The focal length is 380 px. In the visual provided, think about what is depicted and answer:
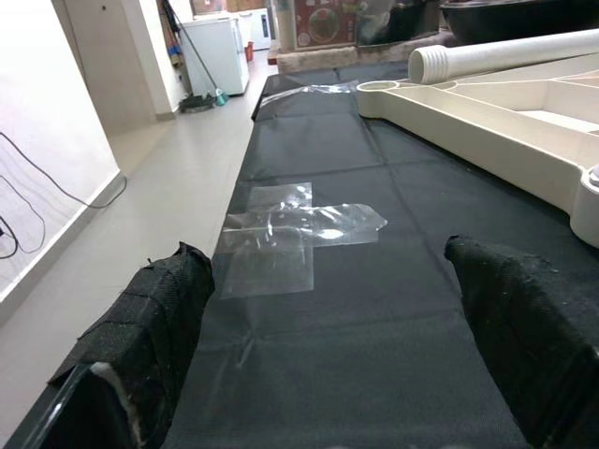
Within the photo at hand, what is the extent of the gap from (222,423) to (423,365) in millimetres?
90

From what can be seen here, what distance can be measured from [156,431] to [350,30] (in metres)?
1.26

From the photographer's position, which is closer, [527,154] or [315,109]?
[527,154]

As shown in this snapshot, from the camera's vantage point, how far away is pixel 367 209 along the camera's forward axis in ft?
0.96

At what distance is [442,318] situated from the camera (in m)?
0.19

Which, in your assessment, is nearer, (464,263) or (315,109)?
(464,263)

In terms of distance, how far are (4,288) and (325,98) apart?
55.15 inches

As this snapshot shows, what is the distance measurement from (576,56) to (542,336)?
0.62 m

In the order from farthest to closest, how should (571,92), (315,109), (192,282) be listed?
1. (315,109)
2. (571,92)
3. (192,282)

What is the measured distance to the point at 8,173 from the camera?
1427mm

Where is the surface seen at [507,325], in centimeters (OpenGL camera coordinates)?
(4.2, -2.0, -7.6)

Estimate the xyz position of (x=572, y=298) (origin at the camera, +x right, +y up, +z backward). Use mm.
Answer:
(47, -13, -66)

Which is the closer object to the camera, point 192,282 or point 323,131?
point 192,282

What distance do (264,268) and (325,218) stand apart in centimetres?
7.0

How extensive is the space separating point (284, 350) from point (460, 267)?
0.368ft

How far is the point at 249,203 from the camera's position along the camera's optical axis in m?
0.33

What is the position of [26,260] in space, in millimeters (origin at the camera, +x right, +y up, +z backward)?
(-1064, -137, -1460)

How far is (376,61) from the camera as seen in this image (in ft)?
3.81

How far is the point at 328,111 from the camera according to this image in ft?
1.75

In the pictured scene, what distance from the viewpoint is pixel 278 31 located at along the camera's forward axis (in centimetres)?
117.4

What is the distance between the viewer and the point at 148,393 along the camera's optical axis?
2.66 inches

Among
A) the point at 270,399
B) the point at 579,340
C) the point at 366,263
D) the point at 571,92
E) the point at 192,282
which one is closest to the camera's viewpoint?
the point at 579,340

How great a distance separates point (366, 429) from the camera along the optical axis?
0.15 metres
